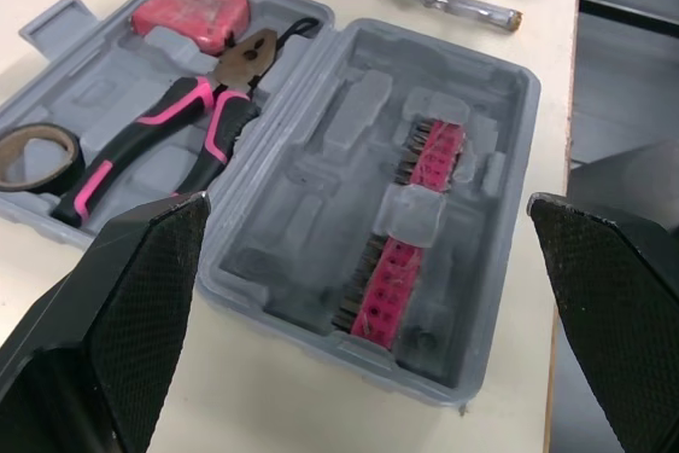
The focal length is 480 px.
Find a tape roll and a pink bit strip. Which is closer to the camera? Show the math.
Tape roll: pixel (5, 151), depth ≈ 22.6 cm
Pink bit strip: pixel (80, 201), depth ≈ 20.5 cm
Depths: 20.5 < 22.6
Closer to the camera: pink bit strip
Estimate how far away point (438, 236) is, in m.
0.22
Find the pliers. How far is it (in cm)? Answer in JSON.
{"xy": [224, 91], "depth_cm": 26.0}
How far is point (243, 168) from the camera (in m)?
0.23
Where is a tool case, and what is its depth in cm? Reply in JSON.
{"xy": [305, 189], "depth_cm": 23.0}
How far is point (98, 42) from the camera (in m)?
0.27
